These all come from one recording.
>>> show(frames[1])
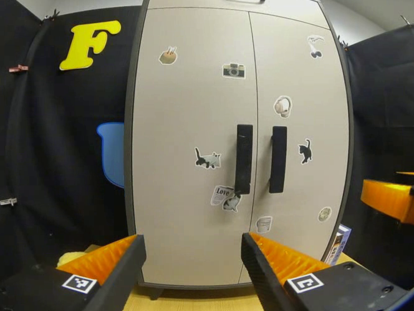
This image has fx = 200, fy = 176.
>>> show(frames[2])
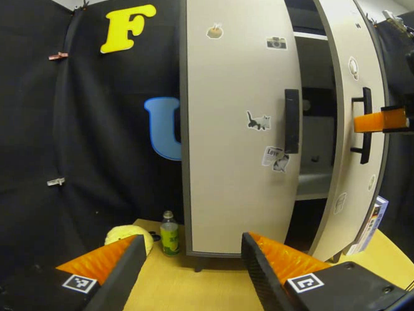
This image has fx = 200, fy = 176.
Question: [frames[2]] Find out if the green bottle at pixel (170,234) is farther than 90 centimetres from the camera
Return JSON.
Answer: {"estimate": false}

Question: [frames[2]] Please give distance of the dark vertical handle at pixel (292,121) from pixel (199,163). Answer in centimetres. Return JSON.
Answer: {"estimate_cm": 23.3}

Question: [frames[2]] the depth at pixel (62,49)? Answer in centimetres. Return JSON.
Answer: {"estimate_cm": 74.0}

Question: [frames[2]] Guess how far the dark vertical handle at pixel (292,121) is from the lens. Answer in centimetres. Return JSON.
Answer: {"estimate_cm": 38.0}

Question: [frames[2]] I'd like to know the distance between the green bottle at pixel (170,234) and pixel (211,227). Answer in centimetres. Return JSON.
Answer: {"estimate_cm": 23.9}

